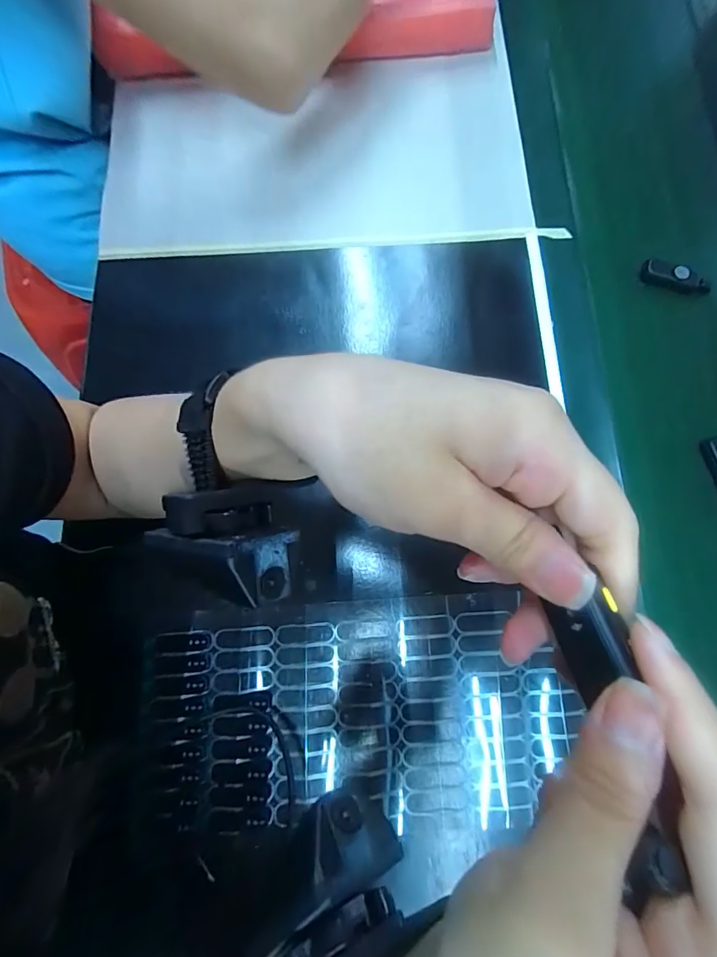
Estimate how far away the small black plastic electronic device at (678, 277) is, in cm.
36.7
